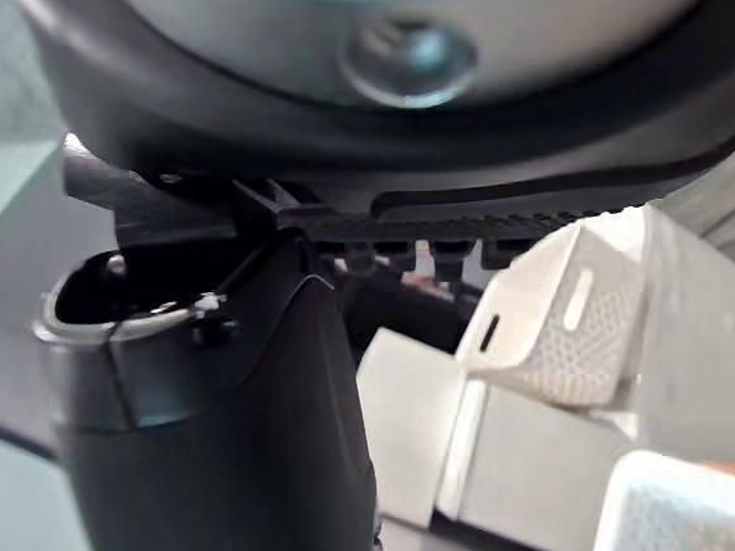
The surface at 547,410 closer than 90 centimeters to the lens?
yep
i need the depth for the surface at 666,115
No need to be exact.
roughly 5 centimeters
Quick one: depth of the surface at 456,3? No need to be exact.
roughly 4 centimeters
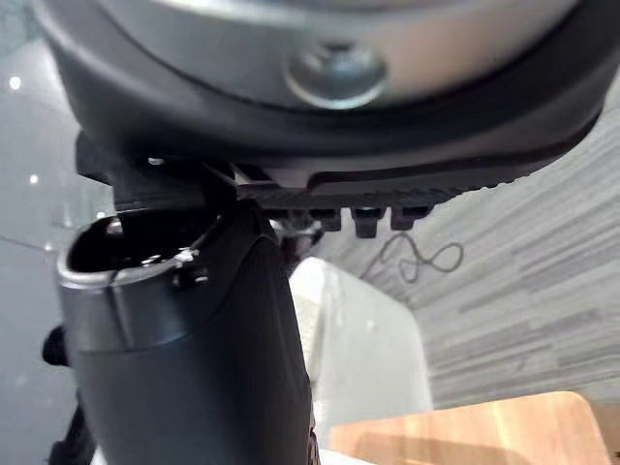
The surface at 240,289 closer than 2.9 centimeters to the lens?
nope
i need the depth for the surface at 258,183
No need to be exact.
roughly 8 centimeters
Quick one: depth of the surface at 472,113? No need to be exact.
roughly 6 centimeters
